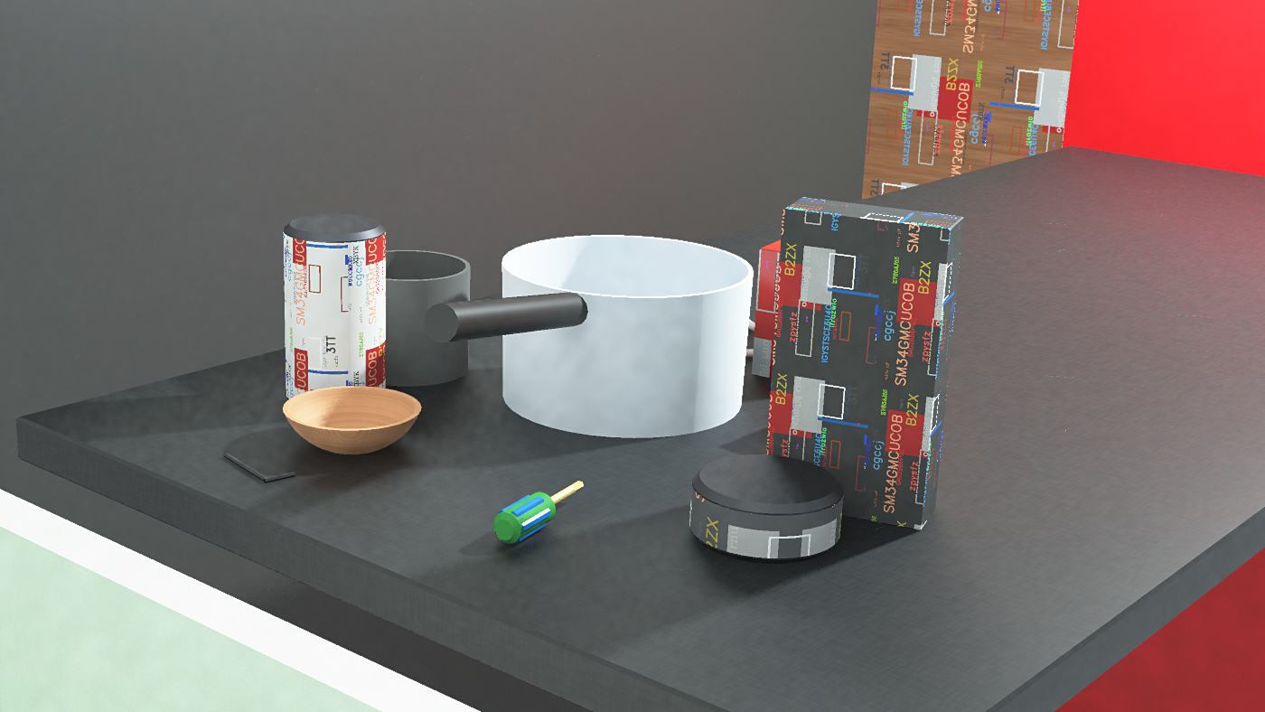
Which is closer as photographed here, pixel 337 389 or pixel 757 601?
pixel 757 601

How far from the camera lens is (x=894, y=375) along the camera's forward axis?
1005 mm

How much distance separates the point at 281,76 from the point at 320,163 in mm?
100

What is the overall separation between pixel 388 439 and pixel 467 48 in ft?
2.730

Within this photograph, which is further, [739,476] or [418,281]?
[418,281]

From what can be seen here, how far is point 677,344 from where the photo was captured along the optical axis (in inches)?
44.90

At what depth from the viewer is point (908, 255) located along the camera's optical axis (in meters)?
0.983

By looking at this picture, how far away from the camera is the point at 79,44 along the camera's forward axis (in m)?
1.481

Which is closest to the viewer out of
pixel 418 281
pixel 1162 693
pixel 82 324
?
pixel 418 281

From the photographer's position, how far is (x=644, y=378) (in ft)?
3.746

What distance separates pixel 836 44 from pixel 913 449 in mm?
1453

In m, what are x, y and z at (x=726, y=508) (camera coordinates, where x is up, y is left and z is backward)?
(-0.083, -0.051, -0.964)

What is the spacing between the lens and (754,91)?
7.403 ft

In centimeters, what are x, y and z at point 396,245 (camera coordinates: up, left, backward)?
(11.3, 24.2, -182.0)

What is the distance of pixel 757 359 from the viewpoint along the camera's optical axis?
1288 millimetres

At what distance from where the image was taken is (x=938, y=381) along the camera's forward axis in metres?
1.006

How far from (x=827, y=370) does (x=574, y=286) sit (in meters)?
0.311
